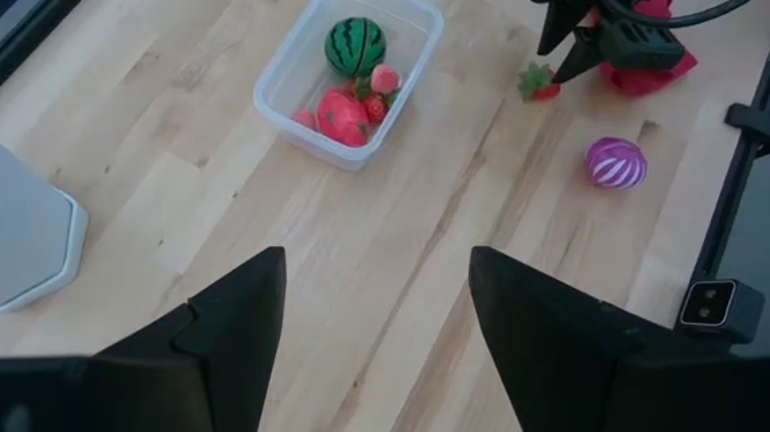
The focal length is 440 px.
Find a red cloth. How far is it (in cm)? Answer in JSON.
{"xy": [637, 82], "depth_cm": 44.2}
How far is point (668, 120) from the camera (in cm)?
45.9
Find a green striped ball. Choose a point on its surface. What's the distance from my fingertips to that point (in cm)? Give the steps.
Where the fingertips would meet: pixel (383, 269), depth ≈ 11.0 cm
Green striped ball: pixel (356, 43), depth ≈ 42.2 cm
Forward = object depth − fingertip depth = 42.2 − 11.0 = 31.2 cm
Right of the fingertips ≈ 0.3 cm
Down from the fingertips ≈ -16.4 cm
Straight-line distance = √(forward² + right² + down²) = √(31.2² + 0.3² + (-16.4)²) = 35.2 cm
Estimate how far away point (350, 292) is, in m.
0.407
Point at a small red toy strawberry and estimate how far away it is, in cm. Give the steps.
Pixel: (537, 89)
Edges: (528, 67), (545, 99)
Apparent size = √((545 − 528)² + (99 − 67)²) = 36 px
Real size ≈ 3.8 cm
Distance = focal length × real size ÷ apparent size = 440 × 3.8 ÷ 36 = 46.4 cm
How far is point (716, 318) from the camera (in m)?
0.357
